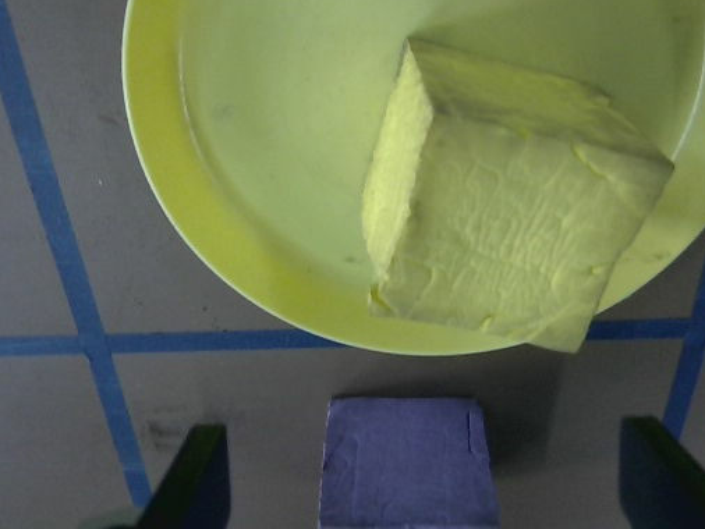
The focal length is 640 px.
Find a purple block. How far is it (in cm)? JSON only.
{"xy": [406, 460], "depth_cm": 24.5}
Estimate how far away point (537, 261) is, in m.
0.163
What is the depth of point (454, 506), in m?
0.228
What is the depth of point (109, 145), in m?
0.215
